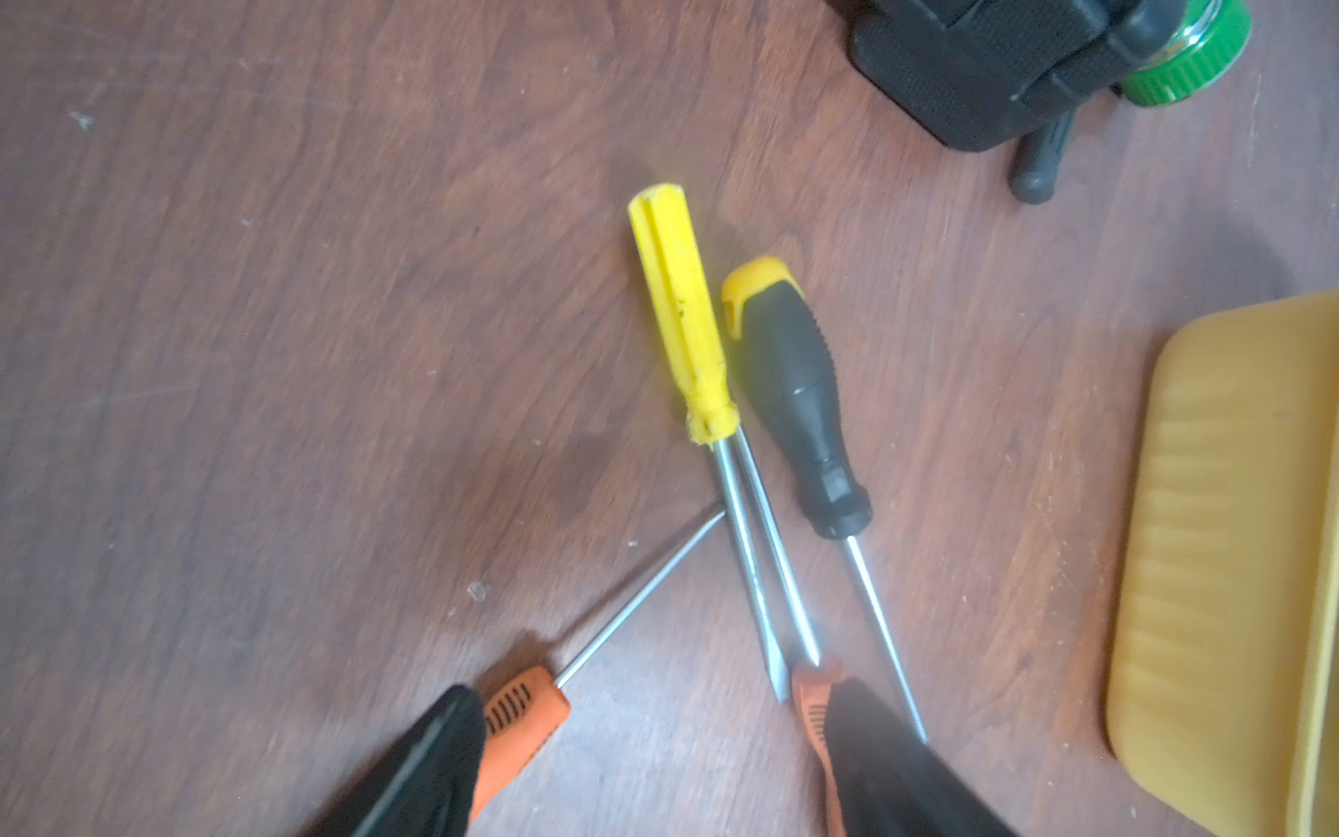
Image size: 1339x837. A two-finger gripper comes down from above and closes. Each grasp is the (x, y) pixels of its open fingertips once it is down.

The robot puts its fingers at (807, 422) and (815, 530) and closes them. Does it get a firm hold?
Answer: No

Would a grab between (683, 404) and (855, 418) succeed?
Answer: No

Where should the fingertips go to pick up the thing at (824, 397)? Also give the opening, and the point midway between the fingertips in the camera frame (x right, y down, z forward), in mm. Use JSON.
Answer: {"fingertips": [[756, 495], [846, 424]], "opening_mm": 43, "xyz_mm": [49, 10, 161]}

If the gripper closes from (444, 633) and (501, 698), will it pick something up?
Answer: No

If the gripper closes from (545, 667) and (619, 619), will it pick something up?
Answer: No

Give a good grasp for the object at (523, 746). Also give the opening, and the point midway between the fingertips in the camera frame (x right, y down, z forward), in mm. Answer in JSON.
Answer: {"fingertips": [[477, 610], [596, 755]], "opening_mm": 56, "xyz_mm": [-34, 69, 133]}

